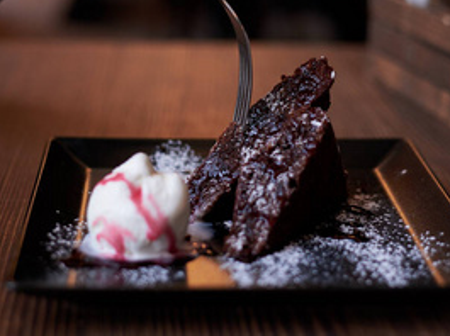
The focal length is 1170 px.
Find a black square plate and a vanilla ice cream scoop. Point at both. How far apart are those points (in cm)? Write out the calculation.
Black square plate: pixel (318, 263), depth ≈ 51.3 cm
Vanilla ice cream scoop: pixel (138, 214), depth ≈ 51.1 cm
Difference in the image plane ≈ 8.2 cm
Depth difference = 51.3 - 51.1 = 0.2 cm
Total distance = √(difference in the image plane² + depth difference²) = √(8.2² + 0.2²) = 8.2 cm
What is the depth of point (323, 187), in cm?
55.7
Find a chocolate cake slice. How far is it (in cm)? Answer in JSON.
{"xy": [243, 138], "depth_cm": 58.1}
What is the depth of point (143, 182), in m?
0.52
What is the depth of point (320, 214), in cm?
56.0
